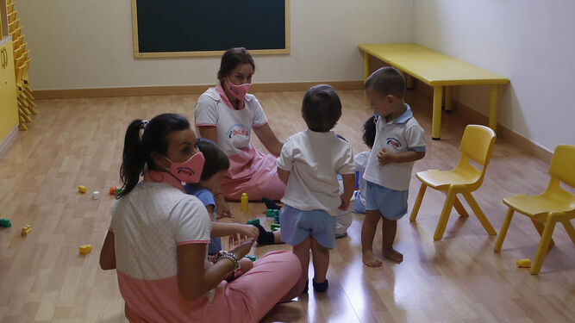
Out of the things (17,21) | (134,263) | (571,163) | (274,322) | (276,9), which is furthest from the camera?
(276,9)

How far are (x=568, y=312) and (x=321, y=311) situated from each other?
98 centimetres

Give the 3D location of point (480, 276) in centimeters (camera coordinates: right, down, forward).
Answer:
(86, 51, 293)

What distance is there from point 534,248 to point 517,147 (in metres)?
2.00

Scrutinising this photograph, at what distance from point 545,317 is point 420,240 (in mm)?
855

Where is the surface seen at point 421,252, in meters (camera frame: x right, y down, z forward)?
(0.65, 0.44, 3.19)

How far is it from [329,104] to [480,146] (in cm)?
121

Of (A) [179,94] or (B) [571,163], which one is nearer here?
(B) [571,163]

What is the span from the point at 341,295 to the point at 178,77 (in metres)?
4.89

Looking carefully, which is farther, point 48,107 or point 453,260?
point 48,107

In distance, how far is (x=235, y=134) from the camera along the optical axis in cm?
384

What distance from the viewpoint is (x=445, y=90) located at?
649cm

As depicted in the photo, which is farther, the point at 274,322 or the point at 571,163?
the point at 571,163

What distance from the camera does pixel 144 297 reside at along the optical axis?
207 centimetres

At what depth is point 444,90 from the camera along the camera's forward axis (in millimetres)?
6535

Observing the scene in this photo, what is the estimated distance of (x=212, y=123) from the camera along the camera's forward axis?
3.72 metres

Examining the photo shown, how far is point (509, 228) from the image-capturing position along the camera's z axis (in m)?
3.46

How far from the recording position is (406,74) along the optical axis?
292 inches

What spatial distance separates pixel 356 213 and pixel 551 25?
6.98 feet

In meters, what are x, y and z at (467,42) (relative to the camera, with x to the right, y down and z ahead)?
(1.65, -1.09, 6.03)

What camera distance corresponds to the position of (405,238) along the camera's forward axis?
3.36 metres

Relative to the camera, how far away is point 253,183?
3.92m

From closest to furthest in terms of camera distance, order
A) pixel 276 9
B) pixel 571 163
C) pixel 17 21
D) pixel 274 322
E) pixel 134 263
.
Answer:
pixel 134 263 < pixel 274 322 < pixel 571 163 < pixel 17 21 < pixel 276 9
